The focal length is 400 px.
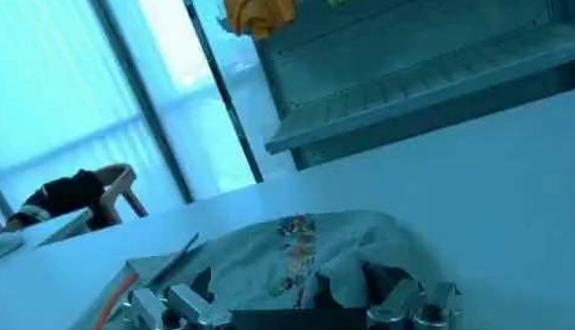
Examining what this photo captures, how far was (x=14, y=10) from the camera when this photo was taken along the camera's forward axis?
4.912 ft

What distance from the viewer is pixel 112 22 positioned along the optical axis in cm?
147.4

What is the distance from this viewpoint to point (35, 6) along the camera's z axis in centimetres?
148.3

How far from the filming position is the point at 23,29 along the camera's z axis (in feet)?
5.003

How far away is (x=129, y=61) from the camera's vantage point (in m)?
1.527

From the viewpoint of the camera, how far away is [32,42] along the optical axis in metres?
1.541

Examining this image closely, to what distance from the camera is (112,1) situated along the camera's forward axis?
56.85 inches

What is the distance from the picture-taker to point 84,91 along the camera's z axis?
5.270ft
